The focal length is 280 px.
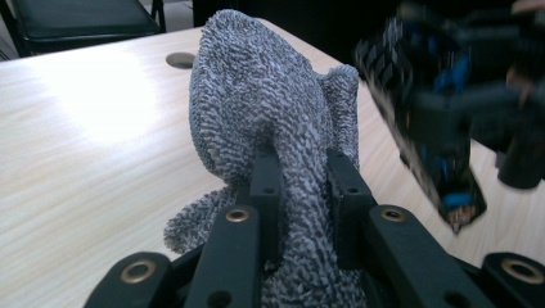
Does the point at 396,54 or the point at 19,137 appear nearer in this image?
the point at 396,54

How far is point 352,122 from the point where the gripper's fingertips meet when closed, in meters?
0.039

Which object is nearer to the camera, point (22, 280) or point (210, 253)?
point (210, 253)

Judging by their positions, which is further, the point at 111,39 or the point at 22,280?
the point at 111,39

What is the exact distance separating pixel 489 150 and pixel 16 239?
560 mm

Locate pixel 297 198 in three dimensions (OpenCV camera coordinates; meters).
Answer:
(0.007, 0.013, 0.084)

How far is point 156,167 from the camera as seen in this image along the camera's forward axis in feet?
0.878

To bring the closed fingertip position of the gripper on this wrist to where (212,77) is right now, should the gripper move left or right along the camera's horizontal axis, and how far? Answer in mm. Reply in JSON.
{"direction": "left", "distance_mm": 31}

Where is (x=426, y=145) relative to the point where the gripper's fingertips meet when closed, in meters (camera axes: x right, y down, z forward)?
(0.058, -0.011, 0.010)

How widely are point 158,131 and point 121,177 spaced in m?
0.069

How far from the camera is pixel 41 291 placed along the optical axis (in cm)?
18.0

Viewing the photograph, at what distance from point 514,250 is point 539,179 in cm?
15.8

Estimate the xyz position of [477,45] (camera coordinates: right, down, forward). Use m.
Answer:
(0.118, -0.063, 0.160)

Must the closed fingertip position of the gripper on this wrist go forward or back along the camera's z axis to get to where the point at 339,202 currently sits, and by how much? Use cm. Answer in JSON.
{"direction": "back", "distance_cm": 3.8}

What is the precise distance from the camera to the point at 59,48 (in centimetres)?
84.0

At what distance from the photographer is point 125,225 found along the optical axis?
222mm

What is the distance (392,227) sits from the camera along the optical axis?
6.5cm

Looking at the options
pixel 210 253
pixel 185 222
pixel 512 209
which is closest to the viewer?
pixel 210 253

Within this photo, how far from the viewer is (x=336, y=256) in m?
0.079

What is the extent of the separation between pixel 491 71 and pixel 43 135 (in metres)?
0.367

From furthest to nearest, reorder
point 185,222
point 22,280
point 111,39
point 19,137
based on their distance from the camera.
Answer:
point 111,39
point 19,137
point 22,280
point 185,222

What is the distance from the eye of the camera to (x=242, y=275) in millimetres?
52

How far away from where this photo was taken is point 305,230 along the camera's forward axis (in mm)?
79

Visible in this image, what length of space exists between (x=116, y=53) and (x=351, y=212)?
1.389 feet

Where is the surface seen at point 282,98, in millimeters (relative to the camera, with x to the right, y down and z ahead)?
(3, -19, 96)

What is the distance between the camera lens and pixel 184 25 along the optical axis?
139.5 centimetres

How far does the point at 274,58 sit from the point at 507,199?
1.280ft
